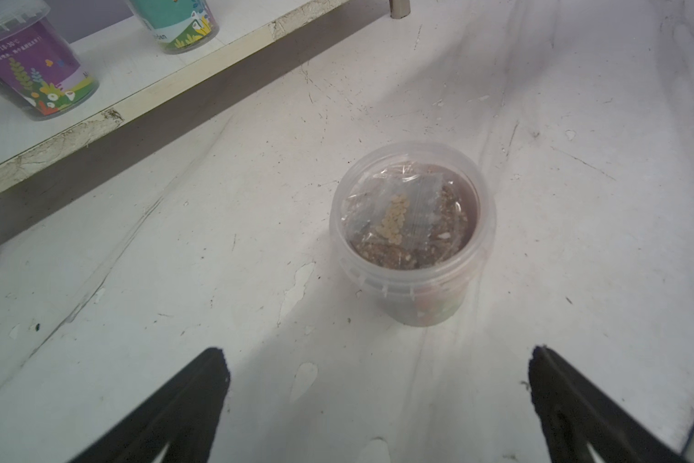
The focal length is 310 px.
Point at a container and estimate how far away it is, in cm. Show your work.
Pixel: (393, 214)
Edge pixels: (368, 293), (458, 151)
Apparent size = √((458 − 368)² + (293 − 151)²) = 168 px
Actual size ≈ 7.1 cm
Distance from the camera = focal length × actual size / apparent size = 310 × 7.1 / 168 = 13.1 cm
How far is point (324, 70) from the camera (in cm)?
33.4
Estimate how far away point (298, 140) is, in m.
0.272
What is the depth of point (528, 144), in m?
0.223
